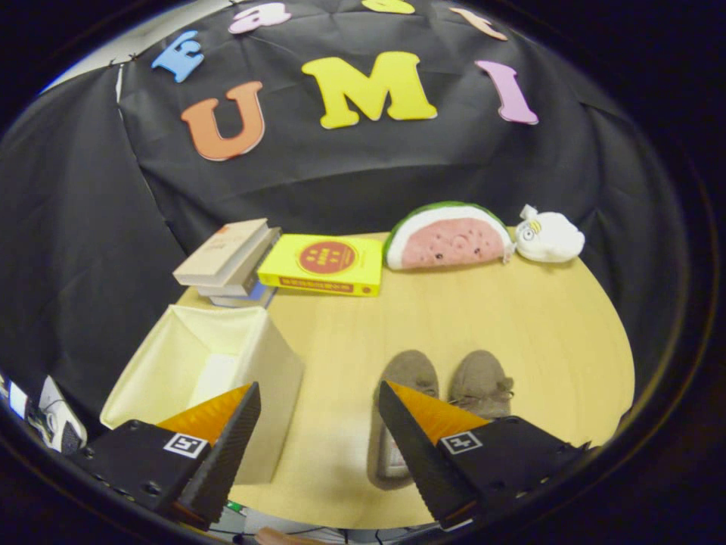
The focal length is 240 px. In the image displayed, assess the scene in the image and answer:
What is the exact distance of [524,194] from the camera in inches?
28.32

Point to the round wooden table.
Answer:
[538,325]

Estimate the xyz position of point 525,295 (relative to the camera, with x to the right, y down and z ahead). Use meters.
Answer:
(0.360, 0.054, 0.440)

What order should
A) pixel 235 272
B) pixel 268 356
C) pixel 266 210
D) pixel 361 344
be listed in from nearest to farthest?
pixel 268 356 → pixel 361 344 → pixel 235 272 → pixel 266 210

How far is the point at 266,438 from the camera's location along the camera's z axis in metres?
0.205

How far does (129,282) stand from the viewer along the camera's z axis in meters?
0.627

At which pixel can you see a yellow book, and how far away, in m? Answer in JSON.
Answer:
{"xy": [325, 264], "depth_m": 0.519}

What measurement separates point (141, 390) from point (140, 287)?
0.773 metres

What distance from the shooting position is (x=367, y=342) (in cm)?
40.3

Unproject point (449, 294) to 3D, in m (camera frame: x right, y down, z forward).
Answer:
(0.181, 0.050, 0.483)

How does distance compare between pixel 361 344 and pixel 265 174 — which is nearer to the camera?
pixel 361 344

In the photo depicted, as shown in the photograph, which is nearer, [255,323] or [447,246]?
[255,323]

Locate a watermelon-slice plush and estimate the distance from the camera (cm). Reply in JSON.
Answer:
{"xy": [447, 238], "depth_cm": 49.8}

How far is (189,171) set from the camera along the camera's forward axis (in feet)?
2.207

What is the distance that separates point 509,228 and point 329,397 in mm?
719

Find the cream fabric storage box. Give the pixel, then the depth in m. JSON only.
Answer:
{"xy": [190, 363], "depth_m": 0.317}

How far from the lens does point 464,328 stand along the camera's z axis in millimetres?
402

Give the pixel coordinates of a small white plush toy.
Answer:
(547, 237)

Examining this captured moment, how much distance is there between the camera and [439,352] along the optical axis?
1.200 feet

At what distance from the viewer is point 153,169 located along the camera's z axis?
61.8 cm

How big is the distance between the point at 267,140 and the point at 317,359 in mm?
750

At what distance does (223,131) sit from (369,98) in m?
0.506
